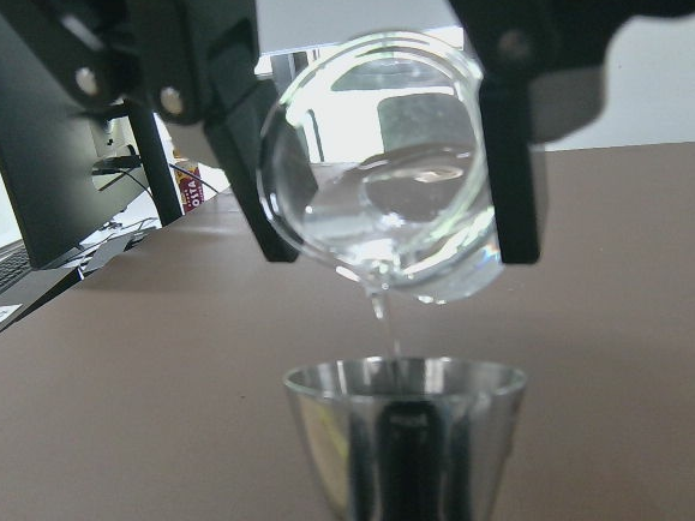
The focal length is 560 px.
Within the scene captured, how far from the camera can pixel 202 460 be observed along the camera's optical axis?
39.1 cm

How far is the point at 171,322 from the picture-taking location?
60.1 centimetres

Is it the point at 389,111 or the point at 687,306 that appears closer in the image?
the point at 389,111

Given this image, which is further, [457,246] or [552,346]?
[552,346]

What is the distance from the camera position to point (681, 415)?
36.6cm

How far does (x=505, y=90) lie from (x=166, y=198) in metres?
0.936

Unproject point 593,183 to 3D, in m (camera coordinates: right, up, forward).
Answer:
(0.374, 0.118, 0.848)

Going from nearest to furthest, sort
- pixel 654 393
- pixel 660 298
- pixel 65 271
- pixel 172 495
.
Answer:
pixel 172 495 → pixel 654 393 → pixel 660 298 → pixel 65 271

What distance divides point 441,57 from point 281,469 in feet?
1.014

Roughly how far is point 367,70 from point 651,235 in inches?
24.09

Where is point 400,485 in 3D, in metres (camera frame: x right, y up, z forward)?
(0.009, -0.037, 0.091)

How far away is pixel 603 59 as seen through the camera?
3.75 inches

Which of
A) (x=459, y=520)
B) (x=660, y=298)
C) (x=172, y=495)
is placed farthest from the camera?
(x=660, y=298)

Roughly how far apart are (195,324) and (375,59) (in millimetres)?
493

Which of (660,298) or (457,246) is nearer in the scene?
(457,246)

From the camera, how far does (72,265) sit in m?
0.963

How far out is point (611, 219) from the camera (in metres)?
0.705

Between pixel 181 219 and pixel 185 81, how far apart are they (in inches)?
35.18

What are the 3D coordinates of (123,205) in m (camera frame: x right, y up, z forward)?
(-0.385, 0.094, 0.966)

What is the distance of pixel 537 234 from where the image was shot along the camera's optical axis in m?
0.123

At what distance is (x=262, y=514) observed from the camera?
0.338 metres

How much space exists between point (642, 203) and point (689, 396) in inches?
16.75

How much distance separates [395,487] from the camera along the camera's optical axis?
9.1 cm
